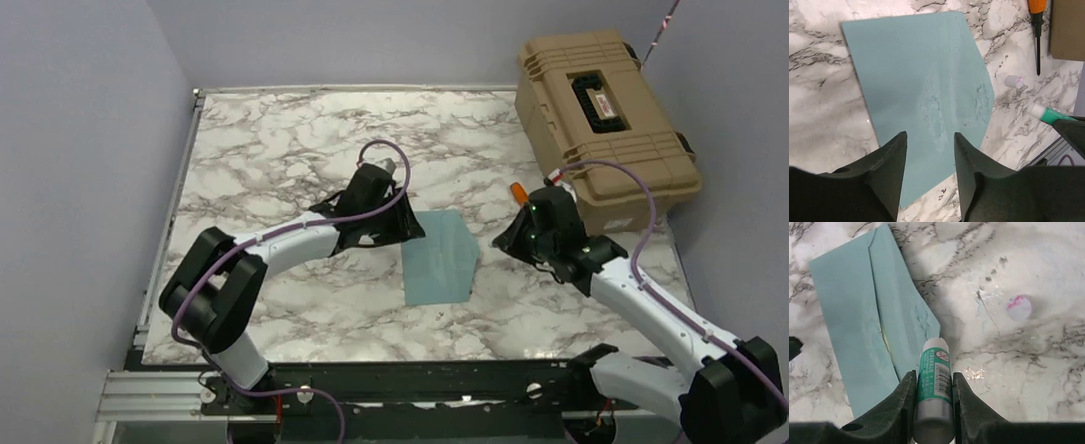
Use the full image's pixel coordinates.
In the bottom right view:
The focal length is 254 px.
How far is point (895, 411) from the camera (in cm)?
8.9
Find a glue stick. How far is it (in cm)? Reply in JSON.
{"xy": [934, 382], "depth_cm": 12.7}
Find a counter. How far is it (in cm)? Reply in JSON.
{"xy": [1076, 266], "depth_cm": 19.0}
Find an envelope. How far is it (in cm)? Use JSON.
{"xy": [850, 318], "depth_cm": 29.3}
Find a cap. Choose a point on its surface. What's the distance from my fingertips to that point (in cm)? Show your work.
Where the fingertips would meet: at (938, 378), depth ≈ 14.9 cm
Cap: at (1019, 308), depth ≈ 19.4 cm
Forward = object depth − fingertip depth = 19.4 − 14.9 = 4.5 cm
Right of the fingertips ≈ 6.0 cm
Down from the fingertips ≈ -4.8 cm
Straight-line distance = √(forward² + right² + down²) = √(4.5² + 6.0² + (-4.8)²) = 8.9 cm
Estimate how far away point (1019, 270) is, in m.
0.21
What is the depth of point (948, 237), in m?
0.23
